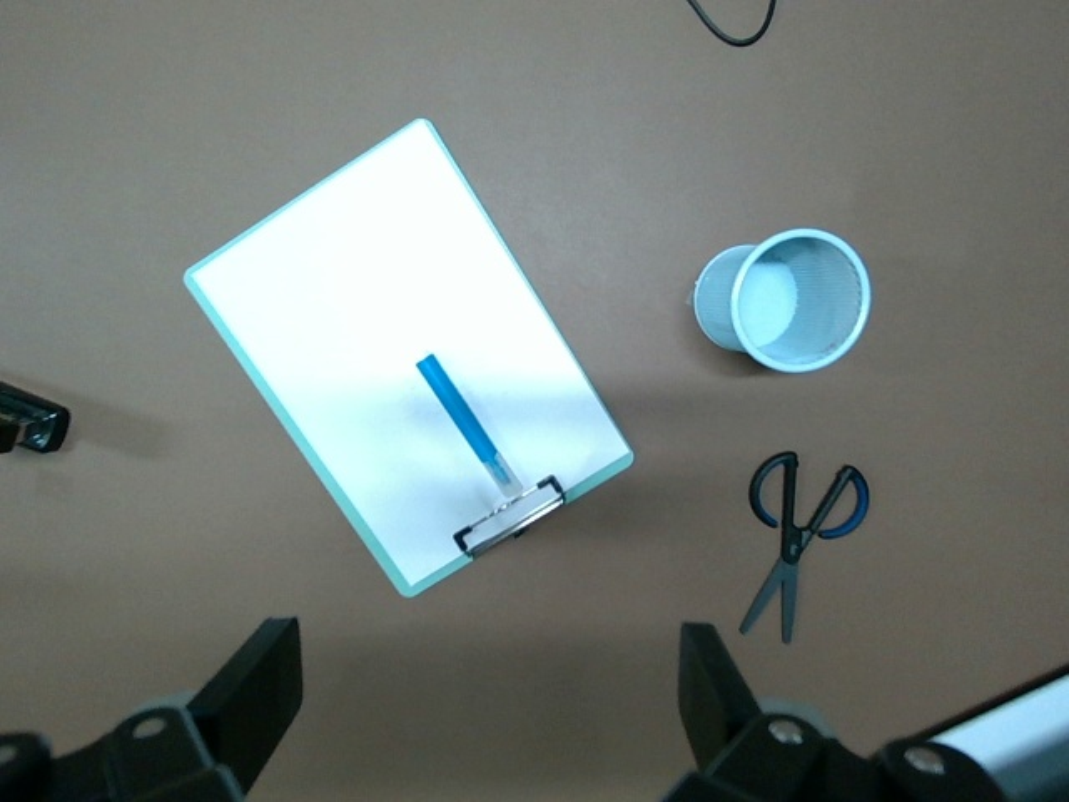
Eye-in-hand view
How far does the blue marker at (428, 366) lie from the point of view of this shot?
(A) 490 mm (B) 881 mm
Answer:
A
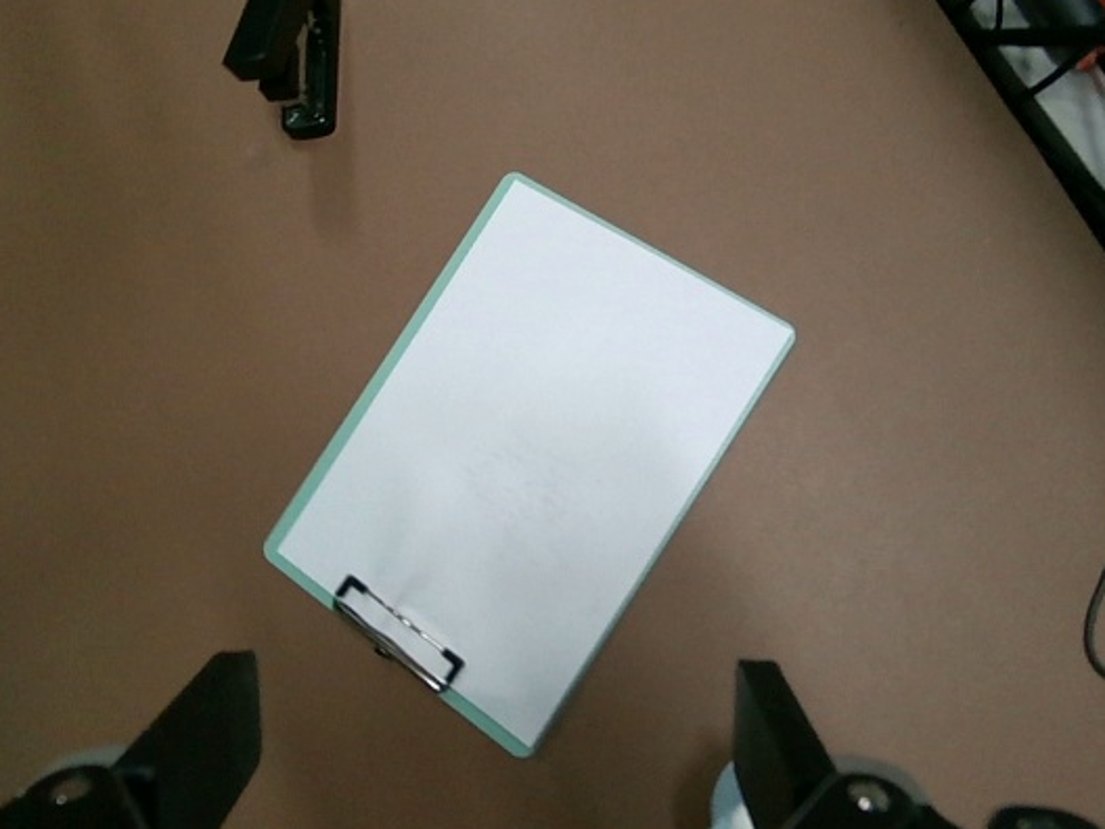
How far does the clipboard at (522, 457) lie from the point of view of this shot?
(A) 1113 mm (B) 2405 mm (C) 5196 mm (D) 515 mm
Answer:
D
